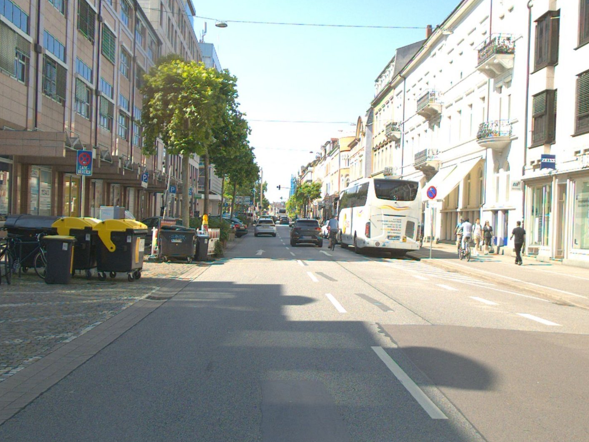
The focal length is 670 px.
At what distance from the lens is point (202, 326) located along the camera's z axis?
9553mm

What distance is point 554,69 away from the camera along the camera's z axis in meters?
29.7

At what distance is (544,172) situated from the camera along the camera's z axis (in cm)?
2953

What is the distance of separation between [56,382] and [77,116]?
34160mm

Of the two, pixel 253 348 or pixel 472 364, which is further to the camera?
pixel 253 348

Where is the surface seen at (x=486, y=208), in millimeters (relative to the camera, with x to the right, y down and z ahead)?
(10751, -681, 37914)

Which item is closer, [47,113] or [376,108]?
[47,113]

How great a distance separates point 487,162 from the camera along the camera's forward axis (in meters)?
38.1

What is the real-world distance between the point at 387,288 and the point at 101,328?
7467 millimetres

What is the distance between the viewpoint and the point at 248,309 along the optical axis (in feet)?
37.6

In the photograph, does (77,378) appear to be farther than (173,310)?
No

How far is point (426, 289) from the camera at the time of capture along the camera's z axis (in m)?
15.2

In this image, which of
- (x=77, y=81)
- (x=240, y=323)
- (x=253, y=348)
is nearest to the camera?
(x=253, y=348)

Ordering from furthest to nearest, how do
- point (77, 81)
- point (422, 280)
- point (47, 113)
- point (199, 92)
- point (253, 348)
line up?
point (77, 81)
point (47, 113)
point (199, 92)
point (422, 280)
point (253, 348)

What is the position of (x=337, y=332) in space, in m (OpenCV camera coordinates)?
(0.58, 1.44, 9.16)

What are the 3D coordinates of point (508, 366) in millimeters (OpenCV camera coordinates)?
(2268, 1471, 7212)

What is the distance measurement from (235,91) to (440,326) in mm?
19186

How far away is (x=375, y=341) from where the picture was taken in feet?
27.7

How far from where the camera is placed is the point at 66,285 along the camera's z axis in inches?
592

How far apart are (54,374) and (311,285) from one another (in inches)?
385

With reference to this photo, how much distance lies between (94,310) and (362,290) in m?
5.95

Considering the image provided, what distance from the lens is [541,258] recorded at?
2715cm

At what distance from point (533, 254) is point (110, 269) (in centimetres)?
2099
